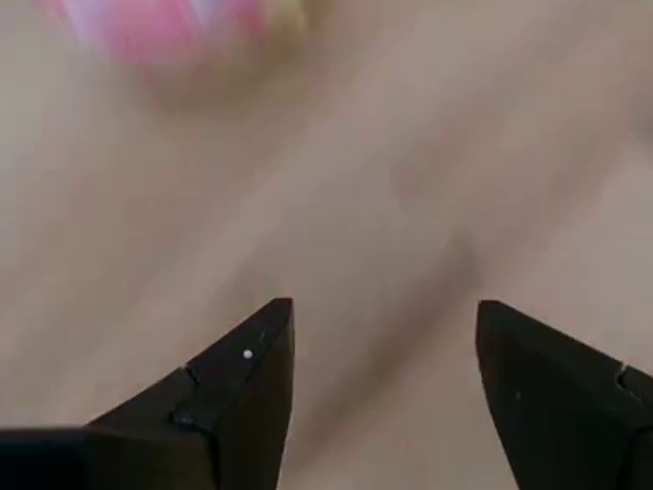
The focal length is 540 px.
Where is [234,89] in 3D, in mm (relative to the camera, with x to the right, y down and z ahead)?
(-27, -46, 158)

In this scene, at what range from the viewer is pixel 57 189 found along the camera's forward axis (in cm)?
16.1

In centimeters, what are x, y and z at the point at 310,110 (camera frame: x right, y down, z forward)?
(-0.4, -3.8, 15.3)

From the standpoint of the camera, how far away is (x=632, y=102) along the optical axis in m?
0.140

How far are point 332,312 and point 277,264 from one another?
20 mm

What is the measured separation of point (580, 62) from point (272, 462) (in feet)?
0.420

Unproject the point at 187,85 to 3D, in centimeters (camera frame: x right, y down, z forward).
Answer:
(-4.1, -4.7, 16.0)

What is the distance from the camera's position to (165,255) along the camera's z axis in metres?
0.153

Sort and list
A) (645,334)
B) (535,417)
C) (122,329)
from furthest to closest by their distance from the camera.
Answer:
(122,329) > (645,334) > (535,417)

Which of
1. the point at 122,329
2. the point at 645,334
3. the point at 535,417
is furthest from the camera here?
the point at 122,329

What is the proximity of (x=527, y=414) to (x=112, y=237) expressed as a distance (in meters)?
0.122

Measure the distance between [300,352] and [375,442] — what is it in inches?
1.17

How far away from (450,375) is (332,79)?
8.8cm

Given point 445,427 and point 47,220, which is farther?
point 47,220

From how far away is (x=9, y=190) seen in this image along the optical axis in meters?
0.163

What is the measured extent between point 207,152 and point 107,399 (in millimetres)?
74

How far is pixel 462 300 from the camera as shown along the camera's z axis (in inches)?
5.49

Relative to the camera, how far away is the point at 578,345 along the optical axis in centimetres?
8.1

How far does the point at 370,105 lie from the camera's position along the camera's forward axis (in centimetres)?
15.1

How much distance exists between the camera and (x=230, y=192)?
0.153m

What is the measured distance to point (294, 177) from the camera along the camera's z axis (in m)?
0.151

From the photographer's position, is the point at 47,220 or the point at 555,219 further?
the point at 47,220
